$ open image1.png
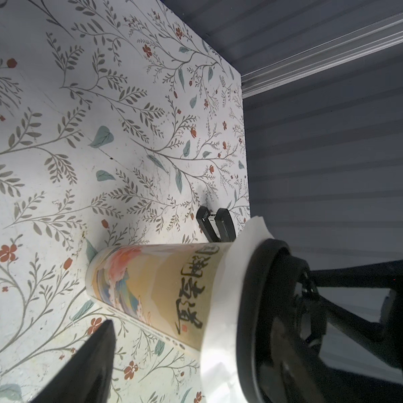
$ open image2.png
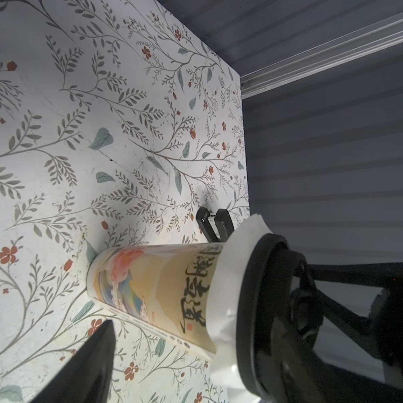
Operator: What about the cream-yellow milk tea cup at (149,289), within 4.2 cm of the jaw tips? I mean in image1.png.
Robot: No
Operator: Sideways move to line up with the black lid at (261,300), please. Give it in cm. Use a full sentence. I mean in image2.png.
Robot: The lateral offset of the black lid at (261,300) from the gripper fingertips is 3.4 cm right.
